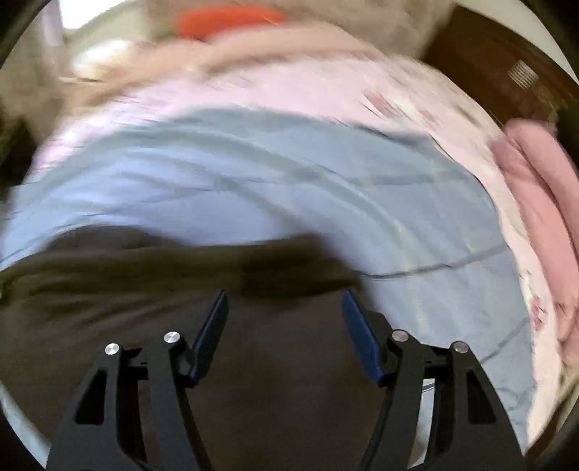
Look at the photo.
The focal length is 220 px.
Euclidean the pink patterned quilt @ column 289, row 90–the spot at pixel column 286, row 167 (centimetres):
29
spatial distance the spot at pixel column 225, row 89 to the spot at pixel column 193, row 122 (centimetres):
17
the spot at pixel column 277, row 400 compared to the pink patterned quilt @ column 289, row 90, nearer:
spot at pixel column 277, row 400
the spot at pixel column 193, row 122 depth estimate (centimetres):
40
proximity winner the spot at pixel column 286, row 167 vs the spot at pixel column 330, row 125:
spot at pixel column 286, row 167
shallower of the spot at pixel column 113, row 180 and the spot at pixel column 282, row 101:
spot at pixel column 113, row 180
viewer distance to the spot at pixel column 225, row 89 (centimetres):
48
